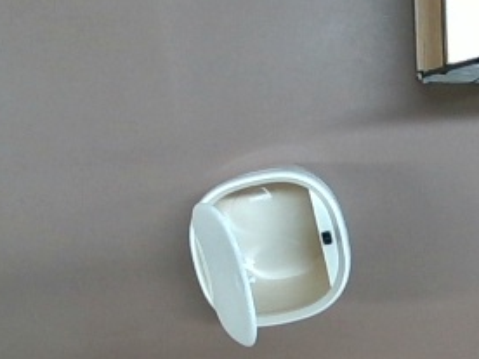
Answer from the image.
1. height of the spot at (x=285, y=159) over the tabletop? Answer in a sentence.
Measured up from the tabletop, the spot at (x=285, y=159) is at 0.0cm.
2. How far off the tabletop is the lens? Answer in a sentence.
The camera is 69.6cm above the tabletop.
